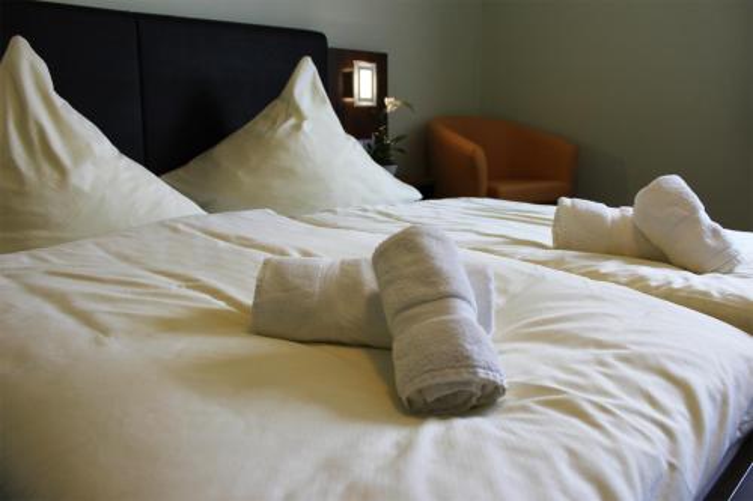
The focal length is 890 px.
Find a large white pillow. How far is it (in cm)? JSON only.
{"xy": [289, 160], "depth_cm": 282.1}
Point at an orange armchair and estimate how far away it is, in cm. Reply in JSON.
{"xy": [499, 160], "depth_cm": 409.3}
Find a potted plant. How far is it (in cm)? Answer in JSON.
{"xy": [384, 140], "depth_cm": 343.3}
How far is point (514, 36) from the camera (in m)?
4.14
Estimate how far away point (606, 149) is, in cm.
394.0
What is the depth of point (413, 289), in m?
1.73
